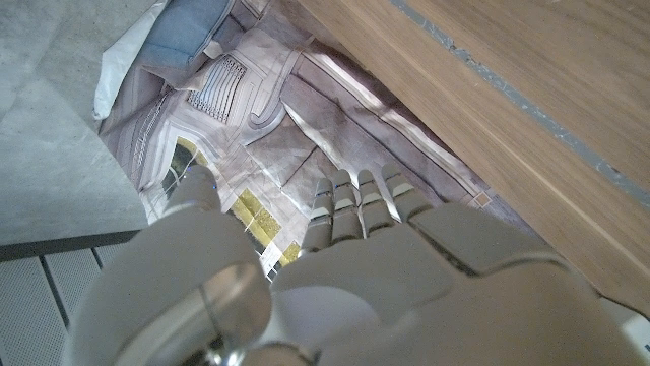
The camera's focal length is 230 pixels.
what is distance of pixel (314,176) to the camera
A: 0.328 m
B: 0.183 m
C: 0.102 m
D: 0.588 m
D
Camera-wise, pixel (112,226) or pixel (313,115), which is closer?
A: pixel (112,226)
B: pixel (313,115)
B
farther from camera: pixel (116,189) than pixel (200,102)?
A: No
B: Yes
B
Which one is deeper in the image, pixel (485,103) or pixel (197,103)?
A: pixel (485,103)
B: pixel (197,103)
B
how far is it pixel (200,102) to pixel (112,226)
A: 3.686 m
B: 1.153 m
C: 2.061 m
B
